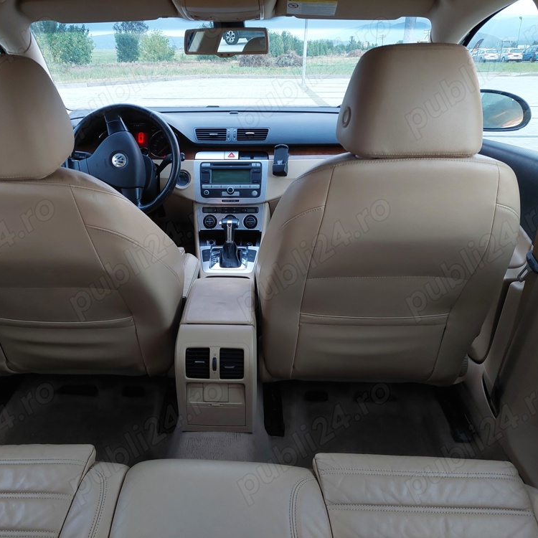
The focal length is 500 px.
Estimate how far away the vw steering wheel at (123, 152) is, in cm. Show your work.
Endpoints: (75, 126), (175, 186)
Actual size ≈ 40.8 cm
Apparent size = √((175 − 75)² + (186 − 126)²) = 117 px
Distance = focal length × actual size / apparent size = 500 × 40.8 / 117 = 174.4 cm
